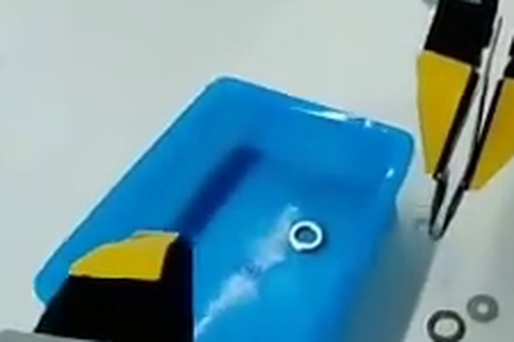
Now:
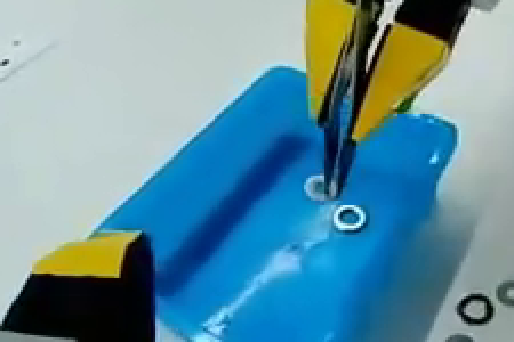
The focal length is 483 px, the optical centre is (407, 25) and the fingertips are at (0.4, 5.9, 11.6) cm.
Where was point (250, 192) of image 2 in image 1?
[202, 211]
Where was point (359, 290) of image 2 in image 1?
[324, 315]
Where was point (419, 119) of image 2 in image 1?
[372, 129]
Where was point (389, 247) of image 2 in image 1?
[352, 267]
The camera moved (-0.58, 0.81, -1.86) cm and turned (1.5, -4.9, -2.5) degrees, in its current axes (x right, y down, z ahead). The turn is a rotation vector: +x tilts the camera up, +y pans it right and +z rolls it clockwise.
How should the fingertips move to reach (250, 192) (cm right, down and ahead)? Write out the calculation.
Same point in image 1: (202, 211)
Lens distortion: too large to triangulate
Depth by eye: about 26.3 cm
Right of the camera: about -9.3 cm
Down from the camera: about 9.9 cm
Offset = (right, down, depth) - fingertips = (-9.3, 9.9, 26.3) - (0.4, 5.9, 11.6) = (-9.7, 4.0, 14.7) cm
Would the fingertips close on that exact spot? no
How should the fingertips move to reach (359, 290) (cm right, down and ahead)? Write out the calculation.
Same point in image 1: (324, 315)
Lens distortion: too large to triangulate
Depth by eye: about 17.4 cm
Right of the camera: about -1.9 cm
Down from the camera: about 10.8 cm
Offset = (right, down, depth) - fingertips = (-1.9, 10.8, 17.4) - (0.4, 5.9, 11.6) = (-2.3, 4.9, 5.8) cm
Would the fingertips close on that exact spot? no
